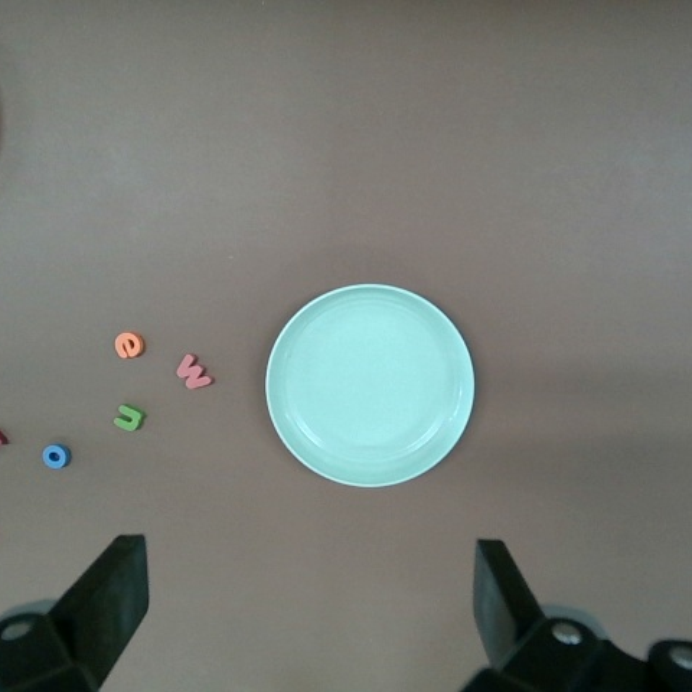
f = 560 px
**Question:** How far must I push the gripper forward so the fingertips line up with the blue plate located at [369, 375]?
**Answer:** About 38.7cm.

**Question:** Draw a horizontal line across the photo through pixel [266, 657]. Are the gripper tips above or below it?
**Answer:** In the photo, the gripper tips are above pixel [266, 657].

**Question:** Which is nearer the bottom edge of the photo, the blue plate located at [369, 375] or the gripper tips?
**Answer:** The gripper tips are nearer the bottom of the photo than the blue plate located at [369, 375].

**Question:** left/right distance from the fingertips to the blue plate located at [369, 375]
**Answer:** For the blue plate located at [369, 375]: 3.2cm to the right.

